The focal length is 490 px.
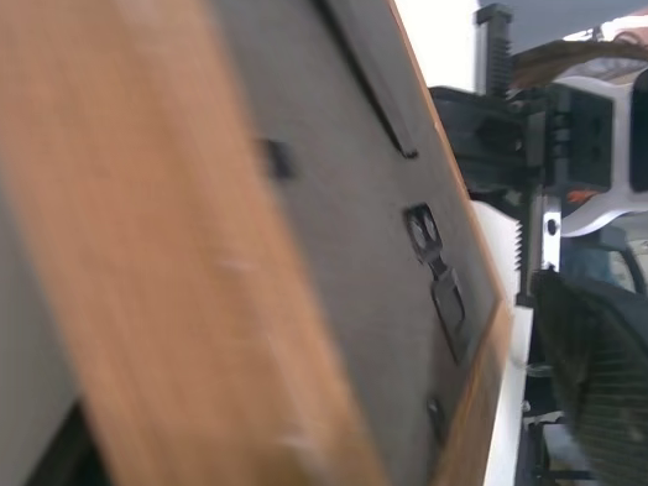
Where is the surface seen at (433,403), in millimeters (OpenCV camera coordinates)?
(19, 28, 83)

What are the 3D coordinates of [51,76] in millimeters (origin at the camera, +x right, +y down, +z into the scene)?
(-32, -20, 58)

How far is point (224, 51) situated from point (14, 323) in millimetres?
55

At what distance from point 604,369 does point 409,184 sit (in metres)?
0.057

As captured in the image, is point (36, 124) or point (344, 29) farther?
point (344, 29)

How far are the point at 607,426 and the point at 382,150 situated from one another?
0.066 meters

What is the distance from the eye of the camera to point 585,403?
7.5 cm

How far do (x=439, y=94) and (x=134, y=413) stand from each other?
0.143 meters

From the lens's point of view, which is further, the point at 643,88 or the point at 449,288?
the point at 643,88

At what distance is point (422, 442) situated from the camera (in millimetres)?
74

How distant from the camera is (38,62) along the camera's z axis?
0.192ft

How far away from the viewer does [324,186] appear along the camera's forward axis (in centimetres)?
7.8

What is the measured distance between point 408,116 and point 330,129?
42mm

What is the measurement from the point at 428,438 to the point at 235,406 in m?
0.037

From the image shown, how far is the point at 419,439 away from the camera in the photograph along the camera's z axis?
0.074 meters

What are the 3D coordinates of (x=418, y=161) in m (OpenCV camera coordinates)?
(0.024, -0.020, 0.120)

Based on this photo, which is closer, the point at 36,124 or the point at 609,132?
the point at 36,124

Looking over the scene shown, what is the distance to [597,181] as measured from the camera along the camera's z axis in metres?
0.168

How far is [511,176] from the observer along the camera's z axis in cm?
17.5

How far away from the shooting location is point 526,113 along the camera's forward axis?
0.172 metres

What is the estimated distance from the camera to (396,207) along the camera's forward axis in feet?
0.331

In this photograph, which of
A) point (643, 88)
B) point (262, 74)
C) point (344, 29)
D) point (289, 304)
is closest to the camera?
point (289, 304)

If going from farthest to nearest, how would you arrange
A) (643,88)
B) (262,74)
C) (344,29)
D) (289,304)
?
(643,88), (344,29), (262,74), (289,304)
